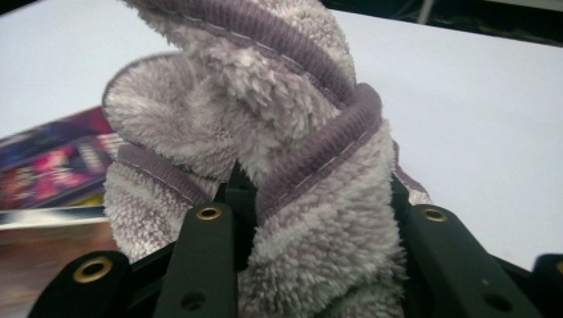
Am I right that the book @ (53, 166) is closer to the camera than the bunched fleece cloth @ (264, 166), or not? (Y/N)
N
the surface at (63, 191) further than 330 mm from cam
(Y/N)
N
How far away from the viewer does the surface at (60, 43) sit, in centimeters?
around 31.1 cm
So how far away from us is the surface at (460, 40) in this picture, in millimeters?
around 296 mm
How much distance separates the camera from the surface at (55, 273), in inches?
around 5.5 in
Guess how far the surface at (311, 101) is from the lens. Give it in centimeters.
around 7.1 cm
